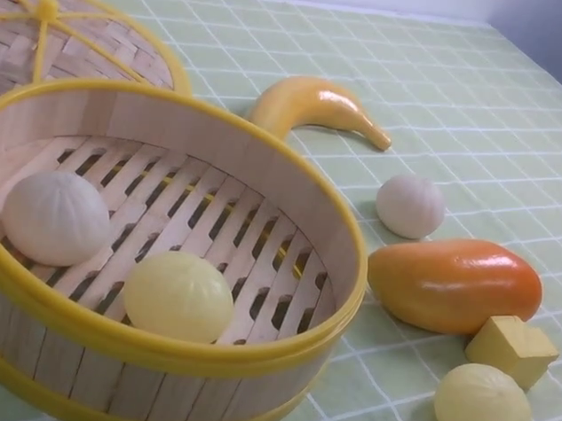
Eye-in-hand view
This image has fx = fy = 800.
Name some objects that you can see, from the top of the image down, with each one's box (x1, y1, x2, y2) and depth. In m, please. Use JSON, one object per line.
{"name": "yellow toy banana", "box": [248, 76, 392, 151], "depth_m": 0.642}
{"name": "white ball", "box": [2, 171, 111, 267], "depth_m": 0.384}
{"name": "white ball", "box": [376, 175, 445, 239], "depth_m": 0.591}
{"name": "orange toy vegetable", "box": [368, 238, 542, 335], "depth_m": 0.498}
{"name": "pale yellow ball", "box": [121, 251, 234, 343], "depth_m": 0.376}
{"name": "beige wooden block", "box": [465, 316, 559, 391], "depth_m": 0.495}

